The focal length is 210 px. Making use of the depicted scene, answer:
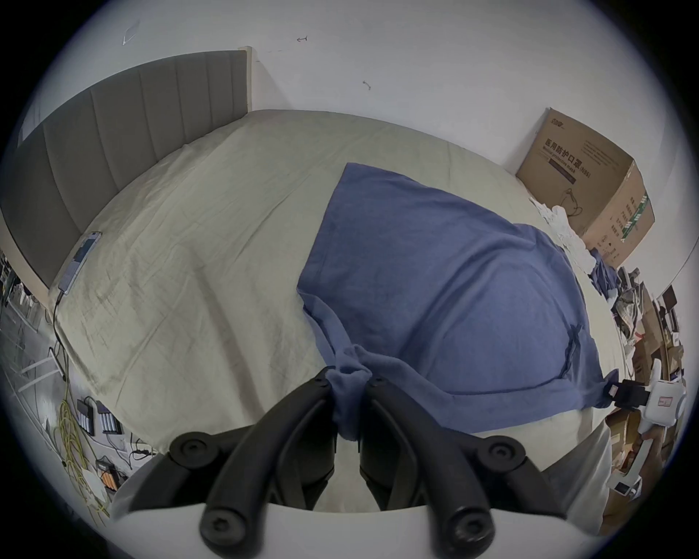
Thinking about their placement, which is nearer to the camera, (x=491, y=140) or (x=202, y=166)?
(x=202, y=166)

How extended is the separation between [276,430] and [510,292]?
0.34 meters

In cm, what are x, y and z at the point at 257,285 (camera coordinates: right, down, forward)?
(-9.8, 0.5, 20.5)

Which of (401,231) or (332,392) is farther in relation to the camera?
(401,231)

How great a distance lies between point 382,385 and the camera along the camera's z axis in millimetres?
85

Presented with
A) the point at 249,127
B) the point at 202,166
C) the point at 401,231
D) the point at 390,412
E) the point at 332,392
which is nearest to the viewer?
the point at 390,412

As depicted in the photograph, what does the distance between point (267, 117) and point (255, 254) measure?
2.676ft

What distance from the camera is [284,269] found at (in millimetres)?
223

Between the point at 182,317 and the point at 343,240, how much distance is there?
20.9 centimetres

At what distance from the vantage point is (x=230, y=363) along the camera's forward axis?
155mm

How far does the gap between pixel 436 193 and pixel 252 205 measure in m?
0.33

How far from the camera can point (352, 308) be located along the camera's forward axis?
207 millimetres

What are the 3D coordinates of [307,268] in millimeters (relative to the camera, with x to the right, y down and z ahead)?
(-47, -13, 228)

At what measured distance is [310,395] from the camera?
79mm

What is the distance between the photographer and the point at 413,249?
27.0cm

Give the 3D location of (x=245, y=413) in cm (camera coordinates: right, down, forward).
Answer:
(-8.6, 11.0, 13.4)

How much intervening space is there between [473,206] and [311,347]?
399 millimetres

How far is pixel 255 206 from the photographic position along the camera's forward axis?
28.0 centimetres

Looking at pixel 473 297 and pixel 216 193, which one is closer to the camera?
pixel 473 297

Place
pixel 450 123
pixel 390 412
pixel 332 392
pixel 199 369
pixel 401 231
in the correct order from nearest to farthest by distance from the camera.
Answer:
pixel 390 412, pixel 332 392, pixel 199 369, pixel 401 231, pixel 450 123

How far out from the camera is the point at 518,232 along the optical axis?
13.51 inches

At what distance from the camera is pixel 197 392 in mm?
132

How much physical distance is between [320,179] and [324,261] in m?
0.20
